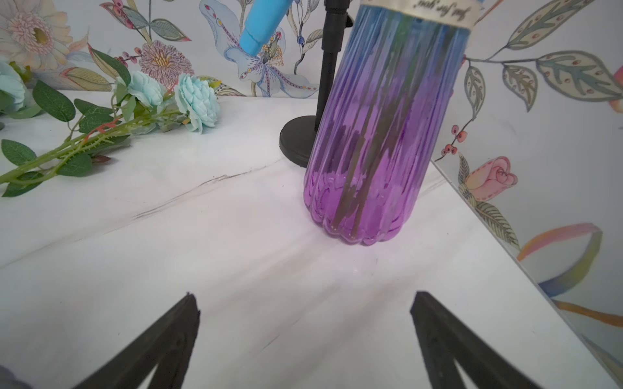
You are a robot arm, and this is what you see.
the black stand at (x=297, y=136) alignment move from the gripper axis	left by 1.2 cm, up by 1.0 cm
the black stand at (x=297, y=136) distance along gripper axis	23.8 cm
